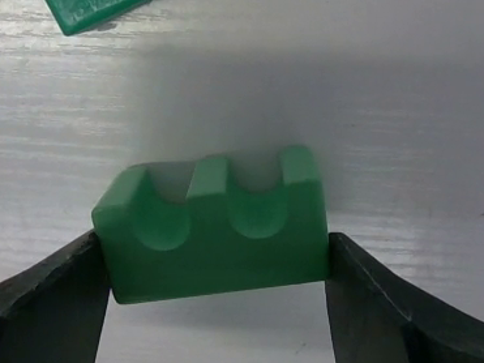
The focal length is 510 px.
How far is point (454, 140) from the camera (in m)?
0.157
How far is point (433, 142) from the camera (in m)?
0.157
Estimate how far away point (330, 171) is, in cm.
16.1
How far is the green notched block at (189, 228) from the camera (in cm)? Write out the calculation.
True size ≈ 5.8 cm
Endpoints: (101, 240), (323, 211)
Size in pixels = √((323 − 101)² + (240 − 211)²) = 224 px
Depth = focal length × true size ÷ size in pixels = 510 × 5.8 ÷ 224 = 13.2 cm
